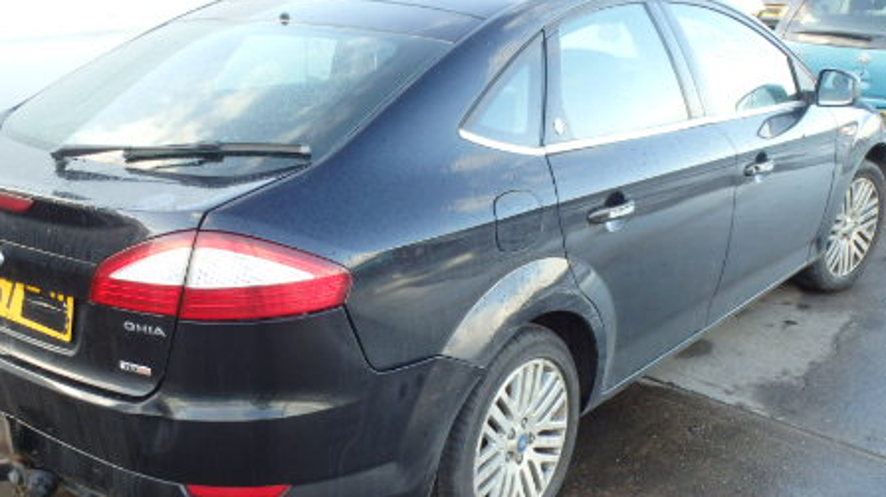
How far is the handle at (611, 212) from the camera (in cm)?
264.4
